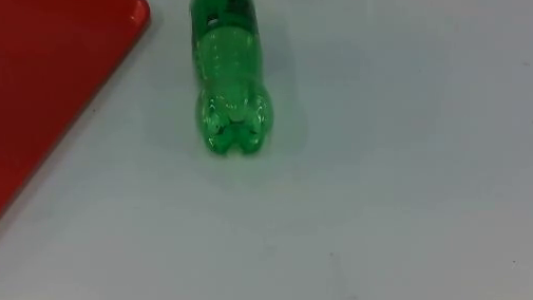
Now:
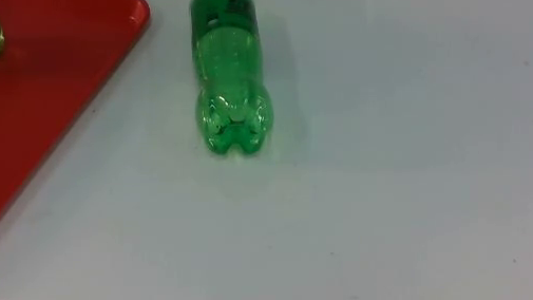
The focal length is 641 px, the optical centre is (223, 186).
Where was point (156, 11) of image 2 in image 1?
[156, 10]
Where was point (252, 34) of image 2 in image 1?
[252, 34]
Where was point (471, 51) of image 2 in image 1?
[470, 51]
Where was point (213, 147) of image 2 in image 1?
[213, 147]
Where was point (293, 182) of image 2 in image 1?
[293, 182]
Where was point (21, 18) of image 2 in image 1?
[21, 17]
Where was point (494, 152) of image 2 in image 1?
[493, 153]
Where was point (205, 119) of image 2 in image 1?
[205, 120]
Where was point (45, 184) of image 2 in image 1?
[45, 184]
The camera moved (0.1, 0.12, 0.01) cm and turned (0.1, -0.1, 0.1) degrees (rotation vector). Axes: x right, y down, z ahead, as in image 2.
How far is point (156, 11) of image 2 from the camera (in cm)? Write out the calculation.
Same point in image 1: (156, 10)
Lens distortion: small
Without the rotation = (156, 10) rotated by (-0.1, 0.1, -0.1) degrees = (157, 11)
Shift in x = 157 - 156 = 1 px, too small to triangulate
Estimated depth ≈ 64.4 cm
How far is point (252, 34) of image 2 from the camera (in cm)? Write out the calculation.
Same point in image 1: (252, 34)
Lens distortion: small
Without the rotation = (252, 34) rotated by (-0.1, 0.1, -0.1) degrees = (253, 35)
Shift in x = 253 - 252 = 1 px, too small to triangulate
Estimated depth ≈ 53.2 cm
